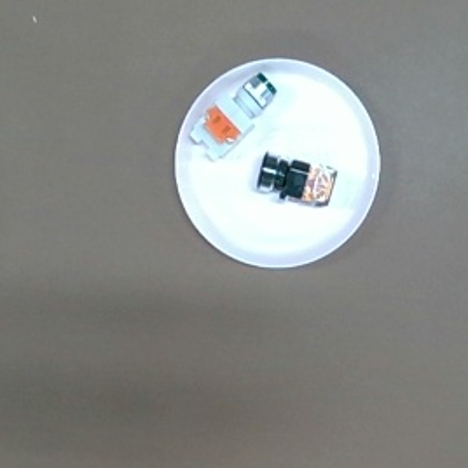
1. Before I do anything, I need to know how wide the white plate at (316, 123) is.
It measures about 185mm.
